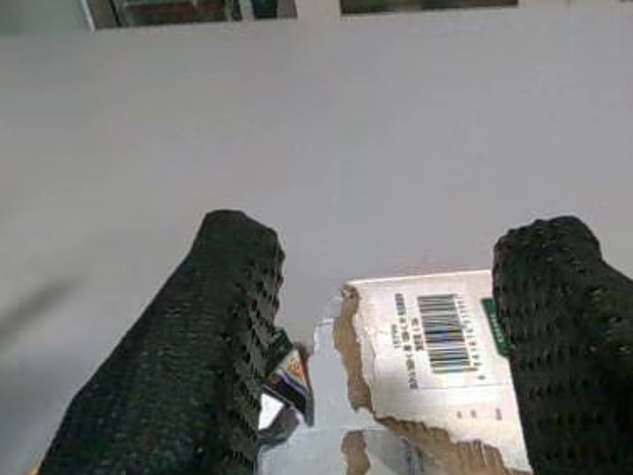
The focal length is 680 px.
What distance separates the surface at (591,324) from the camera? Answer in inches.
2.9 in
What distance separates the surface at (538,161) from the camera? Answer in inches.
12.2 in
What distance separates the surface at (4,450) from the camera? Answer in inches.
9.1 in
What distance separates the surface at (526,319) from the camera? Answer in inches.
3.8 in
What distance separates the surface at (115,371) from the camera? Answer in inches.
2.6 in
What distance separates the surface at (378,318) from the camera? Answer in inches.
7.8 in
